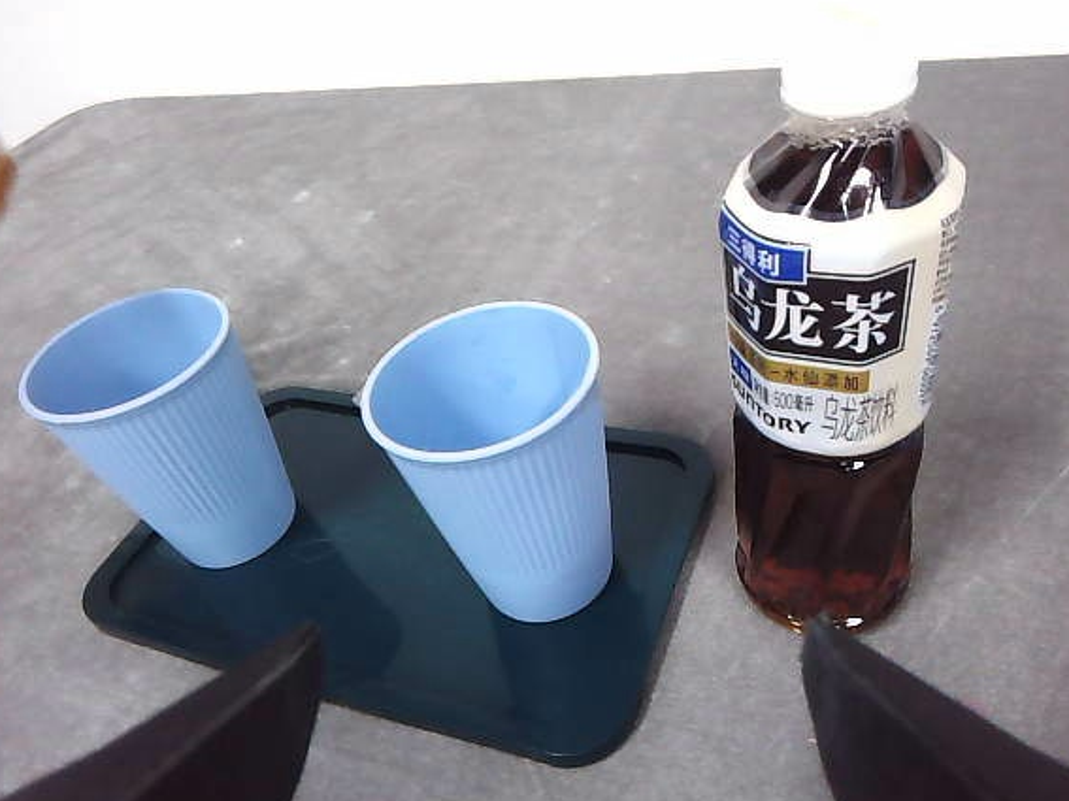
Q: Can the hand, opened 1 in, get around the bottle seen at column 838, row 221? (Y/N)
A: N.
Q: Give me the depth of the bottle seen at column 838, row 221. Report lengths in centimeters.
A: About 19.6 cm.
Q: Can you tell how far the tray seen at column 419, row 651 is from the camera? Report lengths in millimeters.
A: About 336 mm.
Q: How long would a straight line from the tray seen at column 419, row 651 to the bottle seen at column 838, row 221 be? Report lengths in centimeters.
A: About 22.7 cm.
